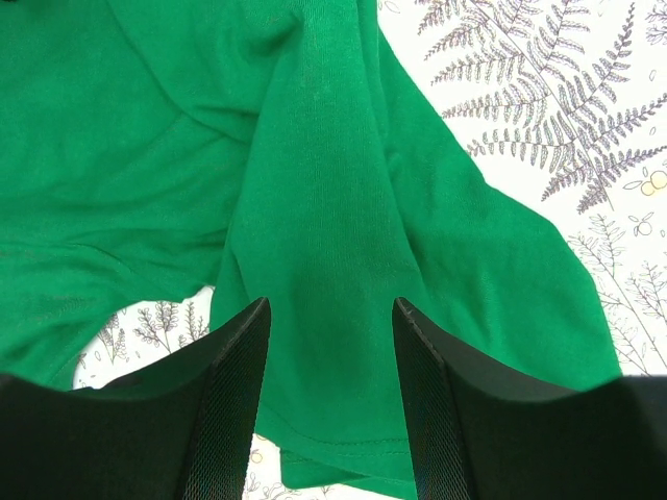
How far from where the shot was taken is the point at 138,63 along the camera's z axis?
22.0cm

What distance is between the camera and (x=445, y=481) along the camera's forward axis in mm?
78

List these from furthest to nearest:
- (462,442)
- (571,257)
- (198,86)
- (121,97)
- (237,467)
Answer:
(121,97), (198,86), (571,257), (237,467), (462,442)

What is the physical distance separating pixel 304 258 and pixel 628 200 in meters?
0.16

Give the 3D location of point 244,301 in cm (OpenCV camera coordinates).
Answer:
(-4.3, 2.2, 19.6)

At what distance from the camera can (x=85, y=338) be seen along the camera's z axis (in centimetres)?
23.6

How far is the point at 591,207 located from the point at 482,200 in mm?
63

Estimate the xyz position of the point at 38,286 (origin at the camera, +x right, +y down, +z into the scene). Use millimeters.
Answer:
(-169, 19, 231)

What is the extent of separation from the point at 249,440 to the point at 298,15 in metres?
0.15

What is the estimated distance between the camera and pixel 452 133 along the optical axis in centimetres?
20.6

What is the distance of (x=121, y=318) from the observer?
0.25 metres

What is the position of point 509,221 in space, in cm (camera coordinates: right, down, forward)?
(7.7, -1.5, 18.0)

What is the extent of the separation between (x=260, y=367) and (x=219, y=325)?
0.288 feet

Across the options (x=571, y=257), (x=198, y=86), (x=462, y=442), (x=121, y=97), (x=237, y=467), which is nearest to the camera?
(x=462, y=442)

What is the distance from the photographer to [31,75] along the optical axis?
0.23 meters

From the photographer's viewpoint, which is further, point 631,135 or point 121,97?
point 121,97

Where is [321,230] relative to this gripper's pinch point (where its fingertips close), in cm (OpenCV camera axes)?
(-0.4, -2.9, 2.8)

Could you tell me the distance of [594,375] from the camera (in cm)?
19.4

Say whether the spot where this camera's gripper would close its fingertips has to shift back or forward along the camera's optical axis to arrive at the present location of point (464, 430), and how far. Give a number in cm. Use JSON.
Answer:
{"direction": "back", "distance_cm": 8.3}

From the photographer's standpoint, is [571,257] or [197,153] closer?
[571,257]

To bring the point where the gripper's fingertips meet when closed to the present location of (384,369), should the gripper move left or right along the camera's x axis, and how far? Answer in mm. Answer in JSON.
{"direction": "right", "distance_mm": 25}

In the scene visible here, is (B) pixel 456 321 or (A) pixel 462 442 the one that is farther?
(B) pixel 456 321

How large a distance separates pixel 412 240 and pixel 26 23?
24.2 centimetres

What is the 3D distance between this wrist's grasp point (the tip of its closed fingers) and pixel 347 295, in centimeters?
3.6

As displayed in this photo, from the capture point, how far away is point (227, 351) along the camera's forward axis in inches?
3.69

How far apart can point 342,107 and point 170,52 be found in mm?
106

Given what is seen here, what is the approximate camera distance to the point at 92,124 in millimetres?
228
